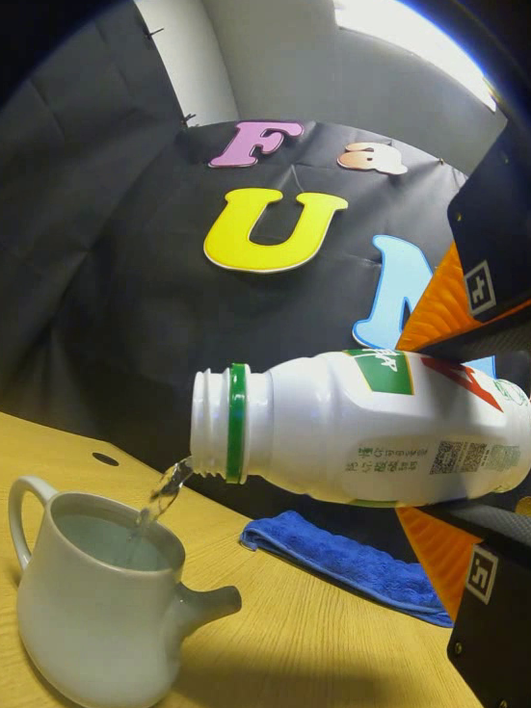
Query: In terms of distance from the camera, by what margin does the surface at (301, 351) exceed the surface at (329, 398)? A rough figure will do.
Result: about 43 cm
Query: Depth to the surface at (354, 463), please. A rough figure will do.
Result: about 8 cm
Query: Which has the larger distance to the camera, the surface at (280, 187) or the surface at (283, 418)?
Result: the surface at (280, 187)
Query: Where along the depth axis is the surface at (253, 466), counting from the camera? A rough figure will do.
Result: about 9 cm
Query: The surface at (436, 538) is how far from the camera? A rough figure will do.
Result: about 8 cm
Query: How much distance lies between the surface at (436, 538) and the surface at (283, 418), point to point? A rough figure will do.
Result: about 8 cm
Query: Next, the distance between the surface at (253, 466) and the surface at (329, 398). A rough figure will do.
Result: about 3 cm
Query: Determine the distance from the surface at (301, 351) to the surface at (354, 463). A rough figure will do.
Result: about 44 cm
